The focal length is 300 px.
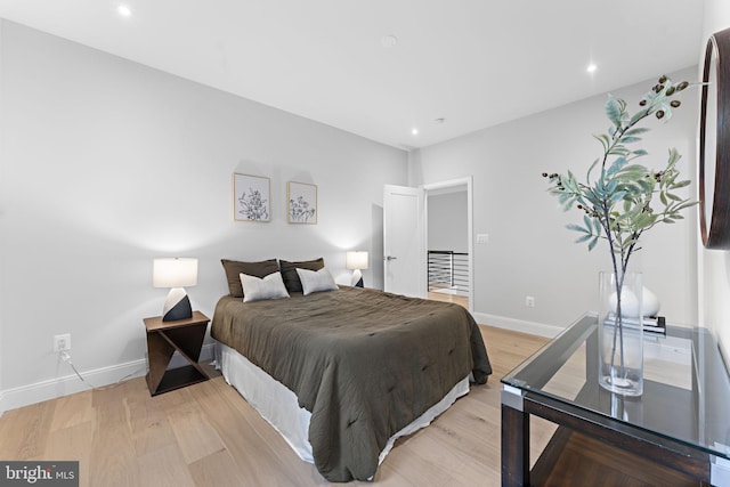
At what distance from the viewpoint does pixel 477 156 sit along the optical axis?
4.26m

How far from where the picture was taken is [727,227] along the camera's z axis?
854 mm

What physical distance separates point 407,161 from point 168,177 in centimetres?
361

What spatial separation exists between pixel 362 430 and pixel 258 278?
188 cm

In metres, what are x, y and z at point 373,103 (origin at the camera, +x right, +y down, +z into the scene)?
(0.10, -1.60, 3.45)

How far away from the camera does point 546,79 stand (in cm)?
293

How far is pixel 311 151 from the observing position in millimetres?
3910

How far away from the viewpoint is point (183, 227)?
292 cm

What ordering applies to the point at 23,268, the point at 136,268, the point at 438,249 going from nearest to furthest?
the point at 23,268
the point at 136,268
the point at 438,249

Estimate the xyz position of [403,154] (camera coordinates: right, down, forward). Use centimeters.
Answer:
(65, -152, 516)

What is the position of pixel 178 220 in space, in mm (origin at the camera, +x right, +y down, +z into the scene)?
(-1779, -218, 2889)

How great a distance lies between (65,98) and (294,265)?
2.37m

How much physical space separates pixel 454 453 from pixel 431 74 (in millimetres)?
3011

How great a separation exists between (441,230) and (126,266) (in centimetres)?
747

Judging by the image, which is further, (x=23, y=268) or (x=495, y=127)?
(x=495, y=127)

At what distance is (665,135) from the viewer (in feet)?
9.37

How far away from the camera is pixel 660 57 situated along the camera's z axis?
103 inches

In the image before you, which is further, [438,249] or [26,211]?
[438,249]

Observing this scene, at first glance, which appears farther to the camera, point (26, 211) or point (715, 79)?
point (26, 211)

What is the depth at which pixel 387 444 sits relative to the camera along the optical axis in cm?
169

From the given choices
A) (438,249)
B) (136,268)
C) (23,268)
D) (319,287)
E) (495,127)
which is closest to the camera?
(23,268)

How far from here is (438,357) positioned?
6.66ft

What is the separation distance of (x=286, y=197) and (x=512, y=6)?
8.96 feet
